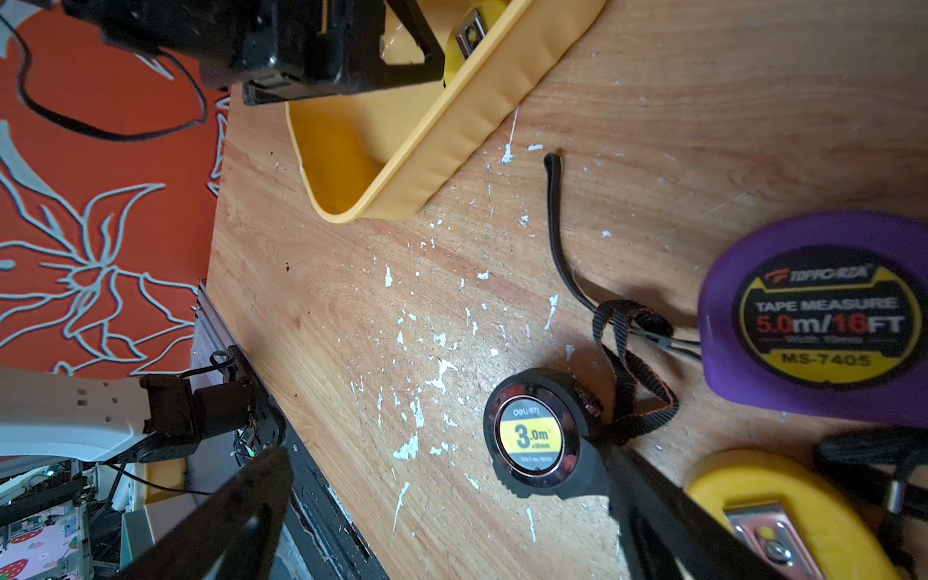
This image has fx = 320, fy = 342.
Nearest to the fingers out of the purple tape measure and the black strap at <836, 457>?
a) the black strap b) the purple tape measure
b) the purple tape measure
